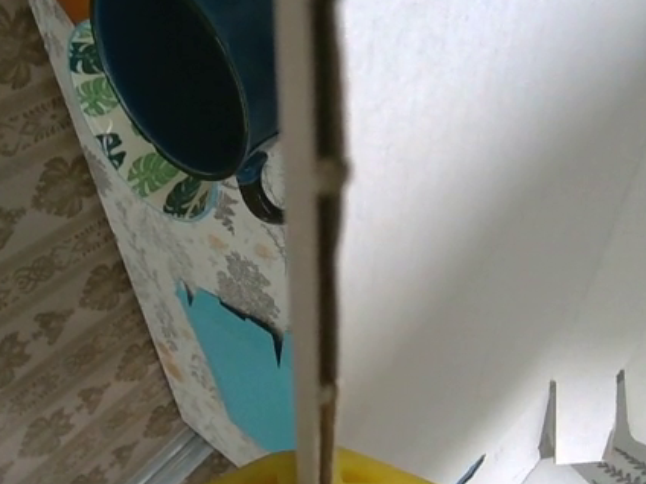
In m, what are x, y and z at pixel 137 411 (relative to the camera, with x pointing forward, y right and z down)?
(0.797, -0.253, 0.232)

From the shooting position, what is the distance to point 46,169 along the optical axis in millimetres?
540

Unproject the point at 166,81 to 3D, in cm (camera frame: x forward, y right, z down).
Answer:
(26.3, -6.9, -7.1)

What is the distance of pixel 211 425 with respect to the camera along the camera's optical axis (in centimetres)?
77.8

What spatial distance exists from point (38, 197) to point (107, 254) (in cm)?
11.4

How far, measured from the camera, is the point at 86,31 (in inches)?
12.20

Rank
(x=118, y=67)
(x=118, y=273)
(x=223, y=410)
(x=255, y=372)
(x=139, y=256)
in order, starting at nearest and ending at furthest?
(x=118, y=67) < (x=255, y=372) < (x=139, y=256) < (x=118, y=273) < (x=223, y=410)

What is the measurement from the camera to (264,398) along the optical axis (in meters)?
0.555

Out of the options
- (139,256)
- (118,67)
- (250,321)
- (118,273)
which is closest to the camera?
(118,67)

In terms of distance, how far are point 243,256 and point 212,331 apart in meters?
0.140

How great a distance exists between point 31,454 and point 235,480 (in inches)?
28.10

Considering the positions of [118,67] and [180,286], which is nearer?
[118,67]

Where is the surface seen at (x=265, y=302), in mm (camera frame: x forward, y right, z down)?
(472, -46, 48)

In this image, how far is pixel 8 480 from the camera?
66.2 centimetres

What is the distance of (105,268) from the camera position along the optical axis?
2.119 ft

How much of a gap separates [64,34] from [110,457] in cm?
57.7

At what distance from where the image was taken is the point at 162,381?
0.811 m

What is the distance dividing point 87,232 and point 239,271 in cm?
22.6

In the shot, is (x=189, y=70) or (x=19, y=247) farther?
(x=19, y=247)

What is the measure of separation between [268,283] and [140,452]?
1.732 feet

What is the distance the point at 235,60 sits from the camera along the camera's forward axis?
7.72 inches

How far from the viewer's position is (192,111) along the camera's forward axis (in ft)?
0.879
